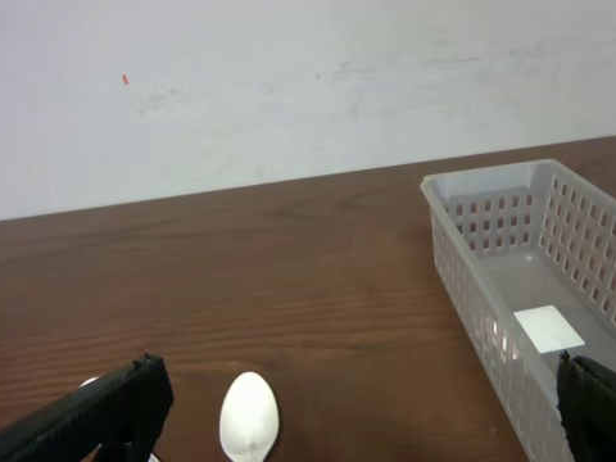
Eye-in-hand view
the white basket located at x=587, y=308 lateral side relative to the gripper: right
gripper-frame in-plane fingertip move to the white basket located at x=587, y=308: right by 18.8 centimetres and down by 13.5 centimetres
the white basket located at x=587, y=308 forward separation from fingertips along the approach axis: 20.7 centimetres
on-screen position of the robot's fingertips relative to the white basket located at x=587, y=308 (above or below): below
